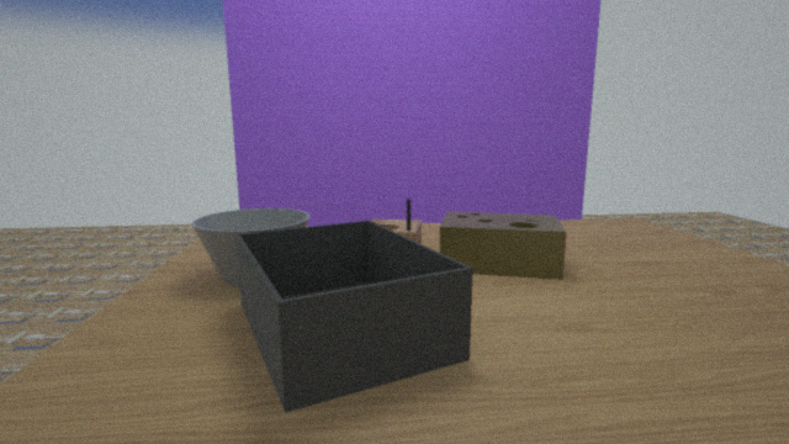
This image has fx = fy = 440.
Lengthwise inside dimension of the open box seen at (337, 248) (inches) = 7.7 inches
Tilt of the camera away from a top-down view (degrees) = 78 degrees
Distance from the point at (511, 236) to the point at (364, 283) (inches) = 7.5 inches
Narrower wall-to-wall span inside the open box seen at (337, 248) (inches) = 5.7 inches
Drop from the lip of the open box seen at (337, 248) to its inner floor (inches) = 3.0 inches
